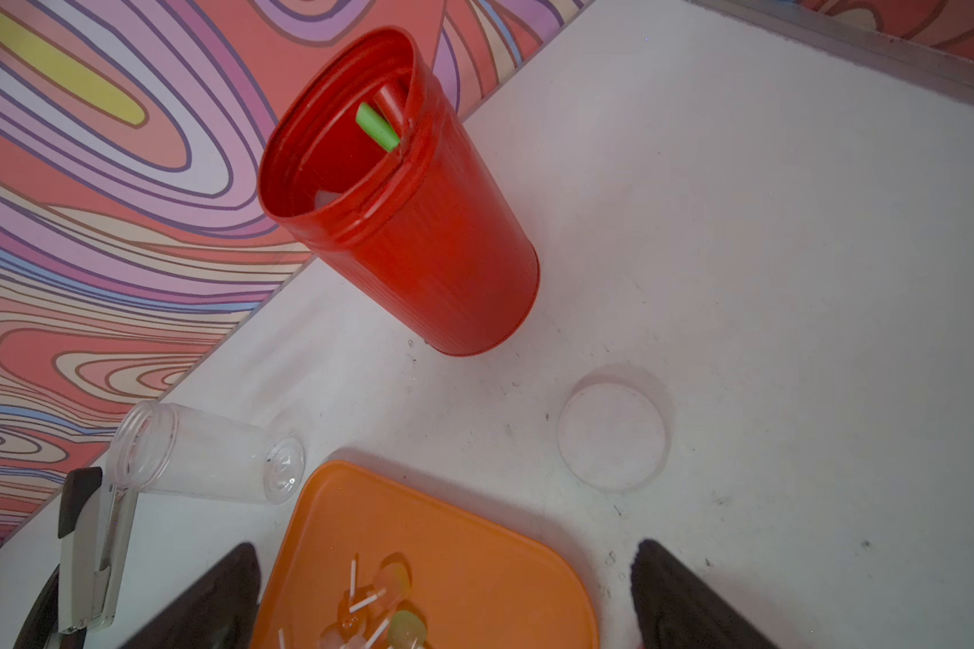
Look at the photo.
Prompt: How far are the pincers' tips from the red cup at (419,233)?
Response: 13.6cm

